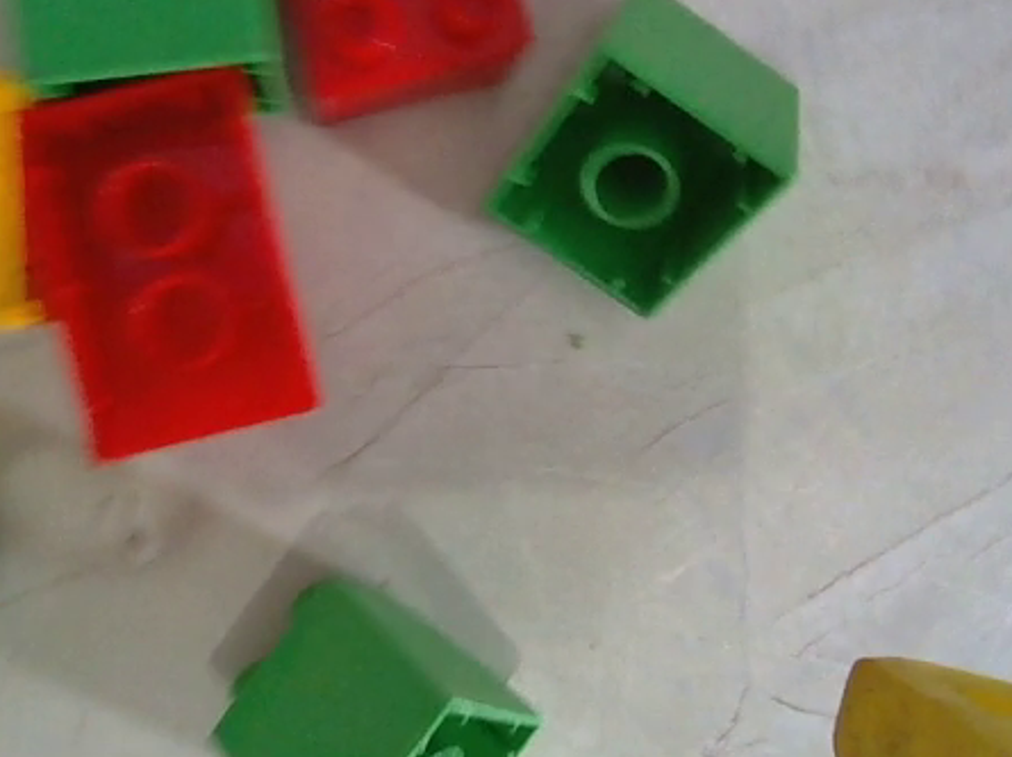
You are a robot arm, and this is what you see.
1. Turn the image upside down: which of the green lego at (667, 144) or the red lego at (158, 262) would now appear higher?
The red lego
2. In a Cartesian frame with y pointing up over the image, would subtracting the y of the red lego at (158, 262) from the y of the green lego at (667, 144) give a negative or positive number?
Positive
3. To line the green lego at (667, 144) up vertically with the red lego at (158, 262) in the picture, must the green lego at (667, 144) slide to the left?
Yes
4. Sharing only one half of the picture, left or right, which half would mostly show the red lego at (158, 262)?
Left
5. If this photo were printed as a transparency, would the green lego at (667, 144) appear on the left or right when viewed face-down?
Left
